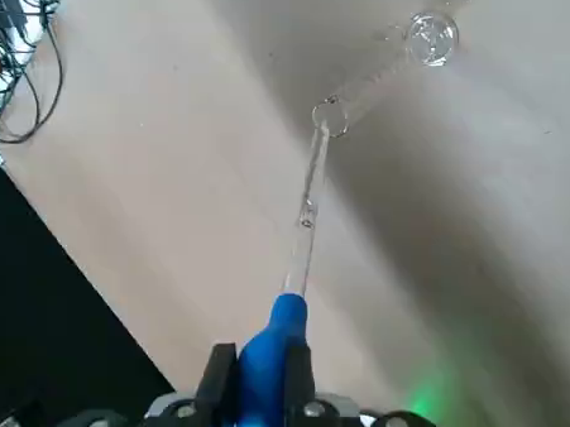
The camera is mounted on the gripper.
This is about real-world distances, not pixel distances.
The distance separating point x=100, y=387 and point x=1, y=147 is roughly 26.3 inches.
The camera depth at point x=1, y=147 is 47.9 inches.
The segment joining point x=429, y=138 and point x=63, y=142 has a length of 31.3 inches.
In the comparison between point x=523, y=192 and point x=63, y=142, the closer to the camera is point x=523, y=192.
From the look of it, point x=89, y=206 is 44.4 inches from the camera.
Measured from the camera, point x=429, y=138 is 23.1 inches away.
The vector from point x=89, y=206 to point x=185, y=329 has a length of 14.3 inches.
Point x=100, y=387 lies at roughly 51.5 inches from the camera.
